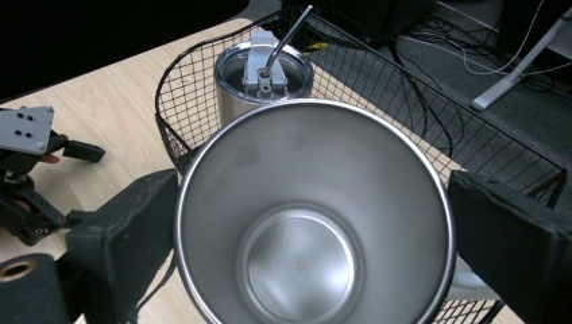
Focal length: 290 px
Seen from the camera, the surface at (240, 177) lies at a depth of 10cm.
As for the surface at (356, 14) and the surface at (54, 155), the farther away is the surface at (356, 14).
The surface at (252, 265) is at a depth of 11cm.
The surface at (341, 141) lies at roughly 10cm from the camera.
